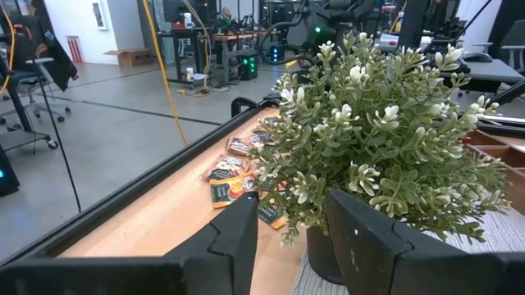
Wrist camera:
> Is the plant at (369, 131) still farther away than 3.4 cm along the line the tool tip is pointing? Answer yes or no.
yes
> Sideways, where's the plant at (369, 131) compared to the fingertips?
5.5 cm to the right
